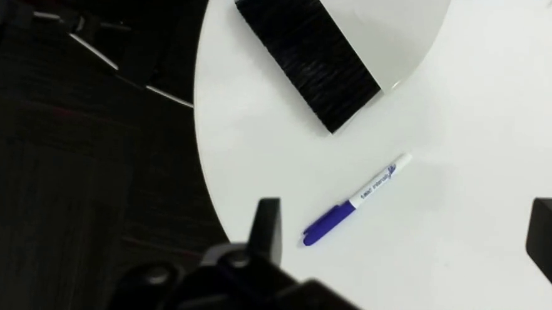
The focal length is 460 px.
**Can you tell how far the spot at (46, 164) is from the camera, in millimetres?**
1234 mm

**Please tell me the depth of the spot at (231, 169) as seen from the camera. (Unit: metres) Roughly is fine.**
0.45 m

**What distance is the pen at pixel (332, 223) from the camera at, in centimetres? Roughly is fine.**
45 cm

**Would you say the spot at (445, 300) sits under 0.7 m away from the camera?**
Yep

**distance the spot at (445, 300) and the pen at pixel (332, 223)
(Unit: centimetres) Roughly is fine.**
16 cm

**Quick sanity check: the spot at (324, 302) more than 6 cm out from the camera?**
Yep

